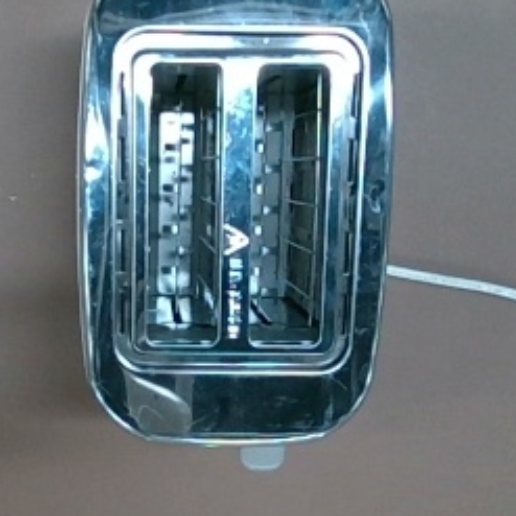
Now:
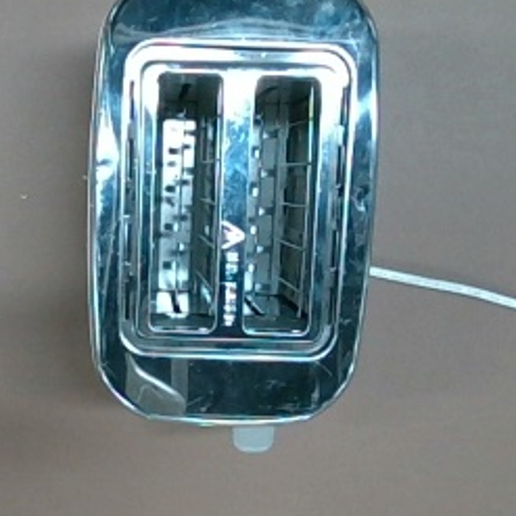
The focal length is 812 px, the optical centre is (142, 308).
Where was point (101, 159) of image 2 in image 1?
[90, 160]
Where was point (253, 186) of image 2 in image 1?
[257, 183]
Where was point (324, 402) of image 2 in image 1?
[339, 418]
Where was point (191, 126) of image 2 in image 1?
[189, 119]
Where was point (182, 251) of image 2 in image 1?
[182, 255]
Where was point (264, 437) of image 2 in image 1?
[274, 456]
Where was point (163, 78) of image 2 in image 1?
[157, 68]
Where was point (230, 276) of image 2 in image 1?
[234, 284]
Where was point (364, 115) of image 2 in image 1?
[377, 105]
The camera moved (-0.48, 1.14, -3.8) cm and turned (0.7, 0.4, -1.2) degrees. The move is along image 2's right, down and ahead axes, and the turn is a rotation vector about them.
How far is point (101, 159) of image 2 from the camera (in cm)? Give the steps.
Match in image 1: (90, 160)
Lens distortion: small
With the camera's turn undone = (90, 160) rotated by (-0.7, -0.4, 1.2) degrees = (87, 169)
Parallax in x = 87 - 101 = -14 px
Pixels from centre = 87 - 142 = -55 px
Depth = (focal length · move right - pixels from centre · move ahead) / parallax = (812 · (-0.48) - (-55) · (-3.8)) / (-14) = (-389.76 - 209) / (-14) = -598.76 / (-14) = 42.8 cm
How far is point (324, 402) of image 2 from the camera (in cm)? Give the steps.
Match in image 1: (339, 418)
Lens distortion: small
With the camera's turn undone = (339, 418) rotated by (-0.7, -0.4, 1.2) degrees = (331, 432)
Parallax in y = 432 - 402 = 30 px
Pixels from centre = 432 - 308 = 124 px
Depth = (focal length · move down - pixels from centre · move ahead) / parallax = (812 · 1.14 - 124 · (-3.8)) / 30 = (925.68 - (-471.2)) / 30 = 1396.88 / 30 = 46.6 cm
